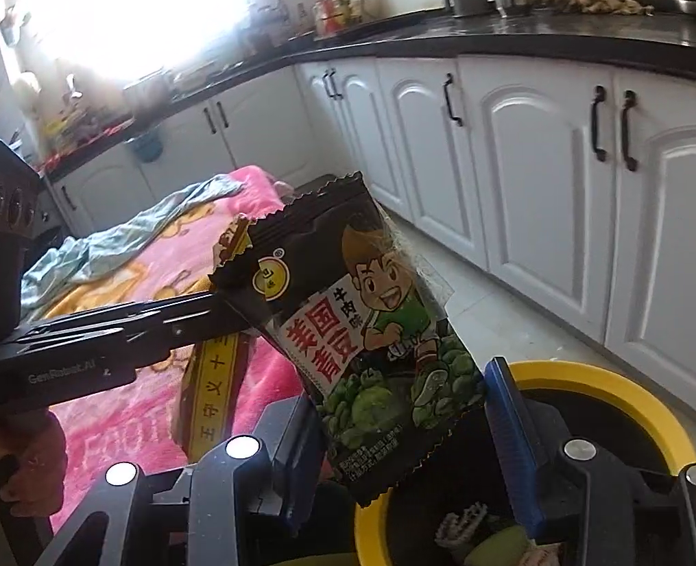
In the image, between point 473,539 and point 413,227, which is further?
point 413,227

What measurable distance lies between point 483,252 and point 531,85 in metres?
0.540

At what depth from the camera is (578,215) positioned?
68.6 centimetres

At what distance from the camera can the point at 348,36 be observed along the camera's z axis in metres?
1.348

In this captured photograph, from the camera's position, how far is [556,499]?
0.212 feet

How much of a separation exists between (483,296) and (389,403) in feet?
3.805

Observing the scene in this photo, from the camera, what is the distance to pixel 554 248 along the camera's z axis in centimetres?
80.2

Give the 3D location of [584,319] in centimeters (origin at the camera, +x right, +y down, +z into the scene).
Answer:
(51.2, 8.5, 81.3)

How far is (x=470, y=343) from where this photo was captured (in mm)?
1094

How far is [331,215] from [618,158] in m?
0.623

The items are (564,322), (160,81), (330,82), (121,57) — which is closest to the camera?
(564,322)

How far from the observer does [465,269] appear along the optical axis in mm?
1314

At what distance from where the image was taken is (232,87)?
1.734 metres

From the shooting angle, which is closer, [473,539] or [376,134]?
[473,539]

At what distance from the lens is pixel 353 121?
4.874 feet

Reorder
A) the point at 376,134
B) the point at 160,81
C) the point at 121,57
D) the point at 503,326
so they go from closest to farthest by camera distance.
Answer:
1. the point at 503,326
2. the point at 376,134
3. the point at 160,81
4. the point at 121,57

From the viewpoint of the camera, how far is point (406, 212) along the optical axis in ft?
4.770

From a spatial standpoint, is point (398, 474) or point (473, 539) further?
point (473, 539)

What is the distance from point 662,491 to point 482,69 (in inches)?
32.82

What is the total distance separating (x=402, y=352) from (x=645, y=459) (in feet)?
1.040

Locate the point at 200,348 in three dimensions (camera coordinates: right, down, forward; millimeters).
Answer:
(-69, 30, 185)

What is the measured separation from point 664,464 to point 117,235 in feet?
3.204

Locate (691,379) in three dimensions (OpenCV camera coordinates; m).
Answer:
(0.617, 0.189, 0.565)
